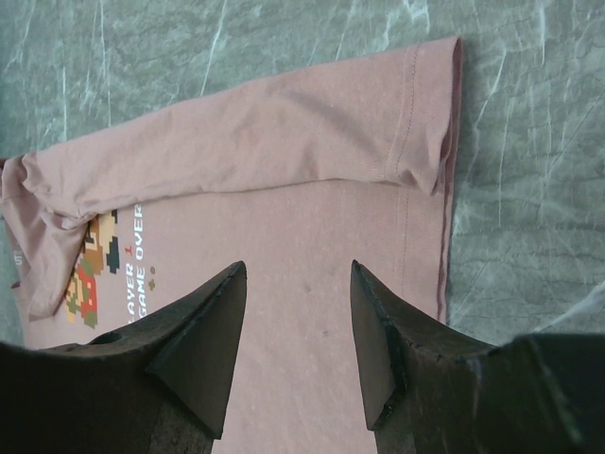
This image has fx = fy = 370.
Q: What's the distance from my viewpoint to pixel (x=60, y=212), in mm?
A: approximately 451 millimeters
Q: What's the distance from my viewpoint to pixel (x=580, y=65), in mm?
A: approximately 158 millimeters
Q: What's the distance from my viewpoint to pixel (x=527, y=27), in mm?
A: approximately 168 millimeters
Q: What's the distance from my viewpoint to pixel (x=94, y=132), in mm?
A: approximately 409 millimeters
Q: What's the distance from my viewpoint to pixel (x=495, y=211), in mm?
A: approximately 182 millimeters
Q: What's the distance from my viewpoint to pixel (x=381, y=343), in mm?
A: approximately 80 millimeters
